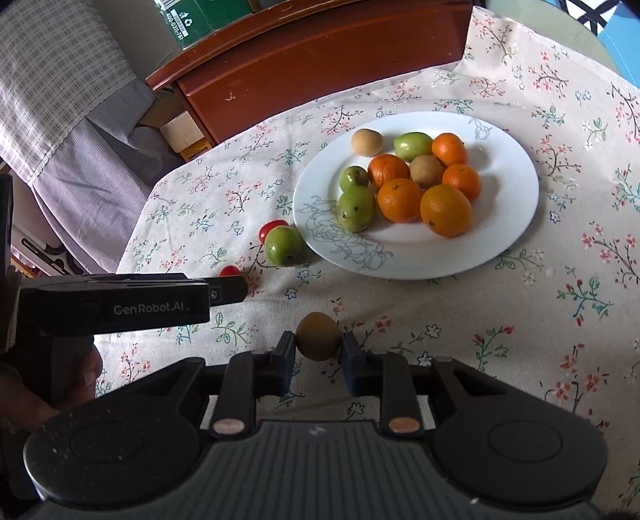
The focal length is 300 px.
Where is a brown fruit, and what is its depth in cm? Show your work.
Position in the image: (318, 336)
Edges: (307, 358), (328, 315)
Apparent size = sqrt((328 - 307)^2 + (358 - 315)^2) = 48 px
True size: about 2.4 cm
Distance = focal length * true size / apparent size = 300 * 2.4 / 48 = 15.0 cm
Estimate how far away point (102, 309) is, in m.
0.100
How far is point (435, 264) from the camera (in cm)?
17.2
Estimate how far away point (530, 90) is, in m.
0.232
